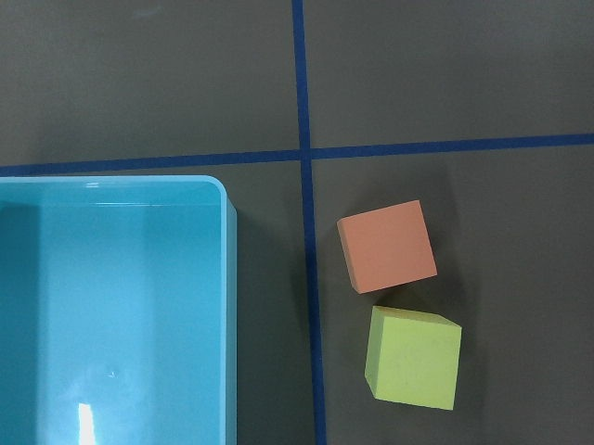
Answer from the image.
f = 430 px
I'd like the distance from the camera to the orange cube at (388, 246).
33.5 cm
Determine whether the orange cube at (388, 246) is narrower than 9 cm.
yes
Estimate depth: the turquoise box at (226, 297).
30.8 cm
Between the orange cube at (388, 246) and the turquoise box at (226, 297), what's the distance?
12.9 cm
